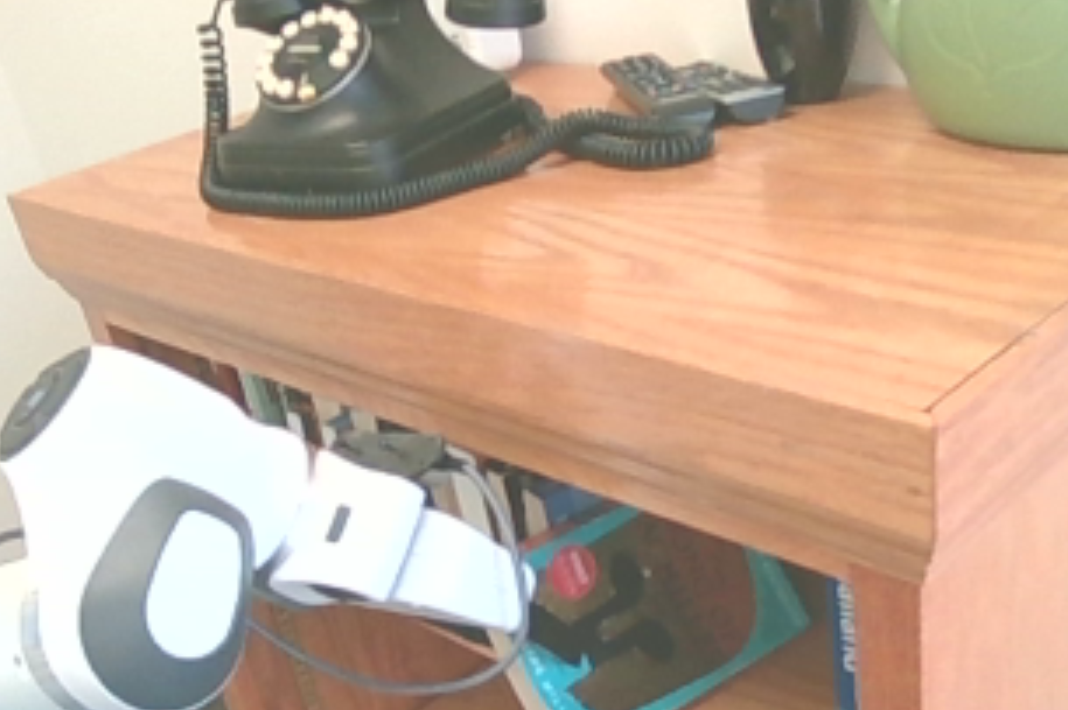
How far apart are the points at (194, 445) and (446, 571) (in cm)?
13.7
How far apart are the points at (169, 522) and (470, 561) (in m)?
0.153
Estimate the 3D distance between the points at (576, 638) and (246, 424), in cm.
24.6
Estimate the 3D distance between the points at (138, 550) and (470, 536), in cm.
16.6
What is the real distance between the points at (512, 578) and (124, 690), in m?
0.204
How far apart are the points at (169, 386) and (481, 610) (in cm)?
18.8
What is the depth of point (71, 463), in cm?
62.1
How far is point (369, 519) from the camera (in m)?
0.691
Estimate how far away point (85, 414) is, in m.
0.623
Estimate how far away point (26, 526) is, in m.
0.631
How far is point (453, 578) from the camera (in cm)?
69.8
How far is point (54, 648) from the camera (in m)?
0.614
